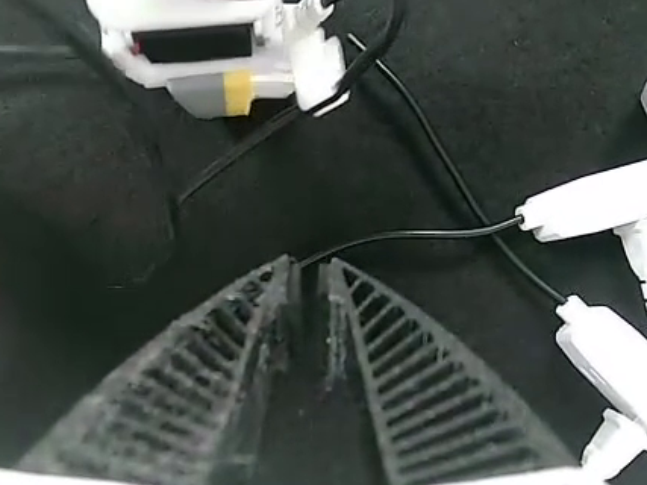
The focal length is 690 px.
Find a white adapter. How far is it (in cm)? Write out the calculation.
Position in the image: (617, 197)
Endpoints: (588, 177), (603, 229)
Apparent span = √((603 − 588)² + (229 − 177)²) = 54 px
Real span ≈ 2.1 cm
Depth = focal length × real span / apparent span = 690 × 2.1 / 54 = 26.8 cm
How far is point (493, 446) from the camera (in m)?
0.087
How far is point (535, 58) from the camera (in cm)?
29.4
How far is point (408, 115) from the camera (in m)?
0.282
